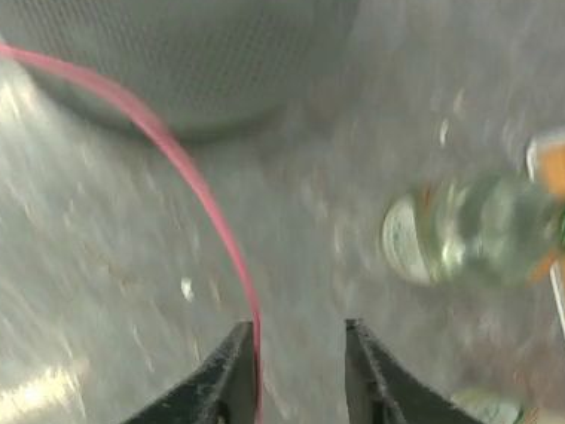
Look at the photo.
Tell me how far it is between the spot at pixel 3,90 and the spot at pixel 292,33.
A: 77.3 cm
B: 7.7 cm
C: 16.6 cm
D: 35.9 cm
C: 16.6 cm
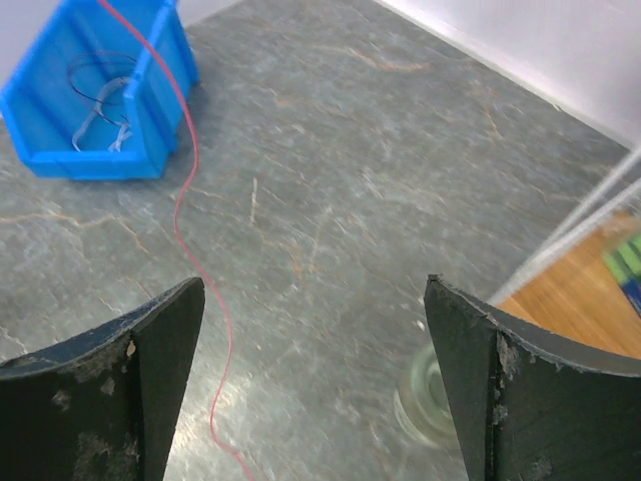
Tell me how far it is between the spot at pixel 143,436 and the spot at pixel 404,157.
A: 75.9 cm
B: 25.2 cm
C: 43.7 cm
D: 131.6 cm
C: 43.7 cm
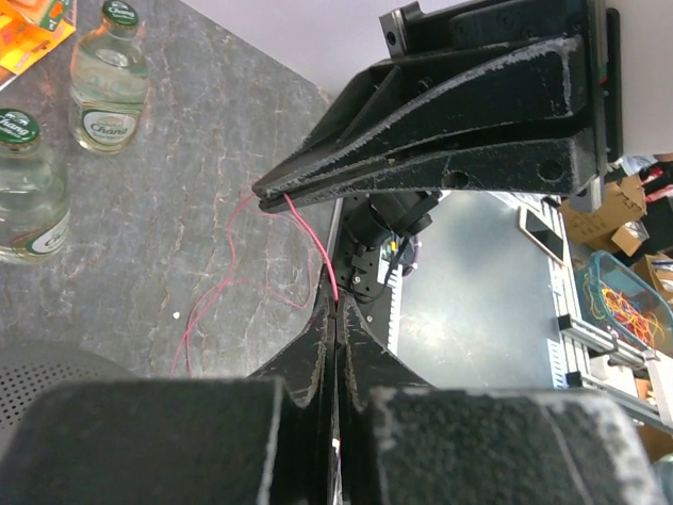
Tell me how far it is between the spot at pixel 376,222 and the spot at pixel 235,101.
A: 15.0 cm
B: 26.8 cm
B: 26.8 cm
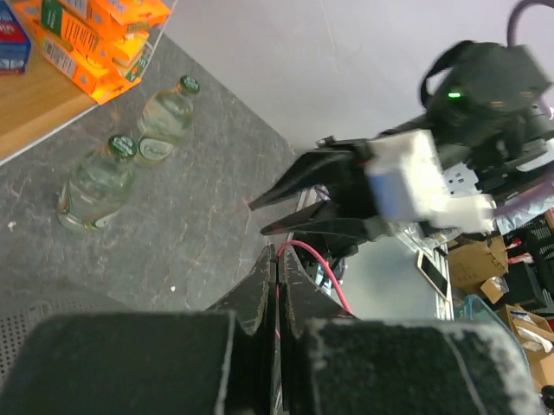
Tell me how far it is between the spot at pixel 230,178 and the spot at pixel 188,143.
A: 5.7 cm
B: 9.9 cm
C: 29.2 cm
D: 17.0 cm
B: 9.9 cm
